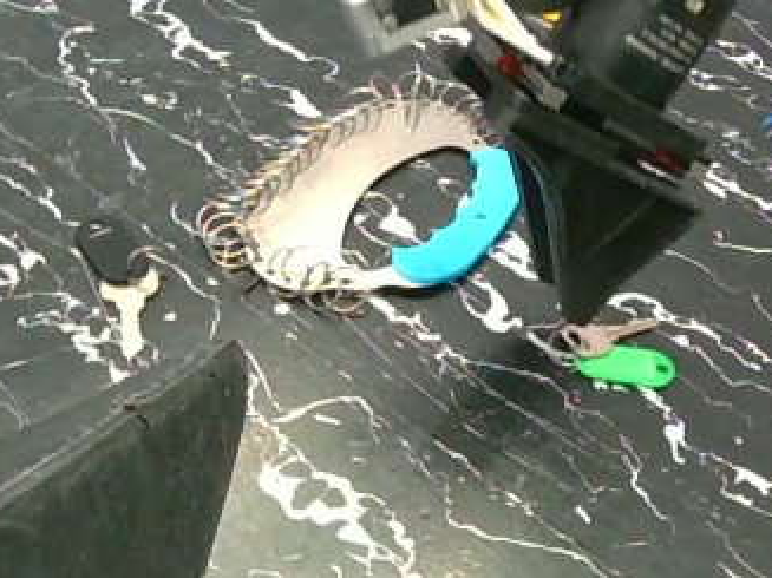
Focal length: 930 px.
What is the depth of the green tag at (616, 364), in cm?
45.1
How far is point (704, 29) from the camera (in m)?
0.348
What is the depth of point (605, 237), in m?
0.383
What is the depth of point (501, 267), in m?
0.474
